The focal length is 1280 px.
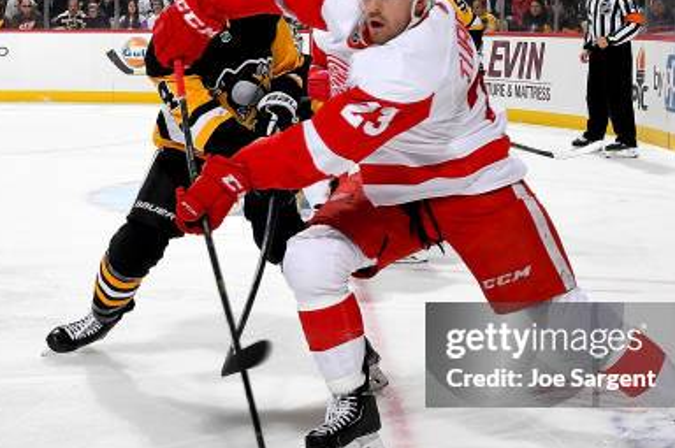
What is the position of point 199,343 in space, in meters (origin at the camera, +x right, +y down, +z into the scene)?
(-0.41, 0.35, 3.77)

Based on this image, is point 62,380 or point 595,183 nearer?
point 62,380

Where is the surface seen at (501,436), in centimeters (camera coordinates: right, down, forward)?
(37, 47, 284)

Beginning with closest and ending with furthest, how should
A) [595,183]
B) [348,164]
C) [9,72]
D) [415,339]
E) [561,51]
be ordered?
[348,164] < [415,339] < [595,183] < [561,51] < [9,72]

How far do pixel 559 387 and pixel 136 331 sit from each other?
1.42 meters

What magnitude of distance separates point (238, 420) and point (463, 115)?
930mm

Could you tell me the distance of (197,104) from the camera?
11.4 feet

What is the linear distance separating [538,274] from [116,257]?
130 cm

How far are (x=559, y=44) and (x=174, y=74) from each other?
8487 millimetres

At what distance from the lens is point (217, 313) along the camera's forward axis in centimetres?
417

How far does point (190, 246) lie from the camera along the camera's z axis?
5.36 m

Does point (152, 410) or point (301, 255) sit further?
point (152, 410)

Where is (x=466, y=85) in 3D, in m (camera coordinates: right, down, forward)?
(0.26, -0.28, 2.54)

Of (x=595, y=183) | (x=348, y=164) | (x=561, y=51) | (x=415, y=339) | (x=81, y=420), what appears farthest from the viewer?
(x=561, y=51)

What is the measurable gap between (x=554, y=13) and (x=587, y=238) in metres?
6.34

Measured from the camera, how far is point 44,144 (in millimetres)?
9702

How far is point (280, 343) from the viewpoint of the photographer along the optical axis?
12.4ft

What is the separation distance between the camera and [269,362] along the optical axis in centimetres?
357

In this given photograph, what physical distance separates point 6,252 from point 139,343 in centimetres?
170

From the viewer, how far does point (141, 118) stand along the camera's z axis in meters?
12.0

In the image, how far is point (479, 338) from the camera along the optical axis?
313 centimetres

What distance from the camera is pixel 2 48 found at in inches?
548

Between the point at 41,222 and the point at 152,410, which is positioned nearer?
the point at 152,410
